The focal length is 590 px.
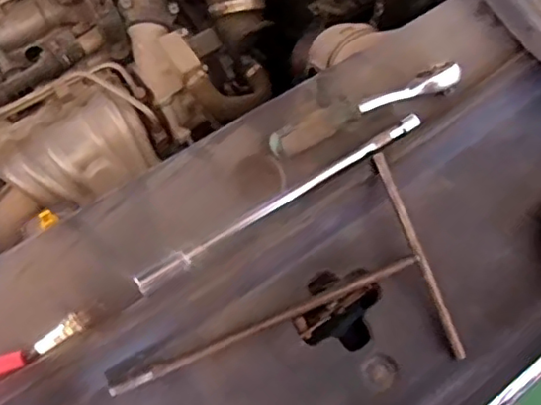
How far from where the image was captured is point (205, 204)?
1.749ft

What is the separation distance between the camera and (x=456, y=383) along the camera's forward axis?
1.801ft

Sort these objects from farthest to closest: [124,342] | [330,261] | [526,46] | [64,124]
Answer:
[64,124]
[526,46]
[330,261]
[124,342]

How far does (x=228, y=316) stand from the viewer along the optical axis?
508 millimetres

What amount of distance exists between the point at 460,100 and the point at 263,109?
0.672 feet

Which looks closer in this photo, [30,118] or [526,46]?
[526,46]

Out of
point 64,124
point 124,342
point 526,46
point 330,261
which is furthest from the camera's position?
point 64,124

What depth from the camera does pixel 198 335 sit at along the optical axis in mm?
498

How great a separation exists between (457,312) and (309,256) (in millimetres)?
155

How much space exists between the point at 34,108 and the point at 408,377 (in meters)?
0.534

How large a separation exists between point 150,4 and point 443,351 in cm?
51.6

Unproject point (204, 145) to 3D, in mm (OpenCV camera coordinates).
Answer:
(-61, -52, 541)

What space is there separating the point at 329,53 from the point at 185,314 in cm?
31.9

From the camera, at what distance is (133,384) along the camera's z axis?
47.9cm

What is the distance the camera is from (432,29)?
64.0 centimetres

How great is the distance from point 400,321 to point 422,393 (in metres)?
0.066

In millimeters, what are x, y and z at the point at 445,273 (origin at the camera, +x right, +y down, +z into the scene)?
(166, 67, 568)

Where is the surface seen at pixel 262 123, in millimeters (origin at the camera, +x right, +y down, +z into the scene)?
(-7, -72, 542)

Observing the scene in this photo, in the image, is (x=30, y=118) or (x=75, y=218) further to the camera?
(x=30, y=118)

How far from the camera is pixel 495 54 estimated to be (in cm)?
63.5

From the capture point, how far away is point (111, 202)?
20.44 inches

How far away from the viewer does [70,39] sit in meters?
0.747
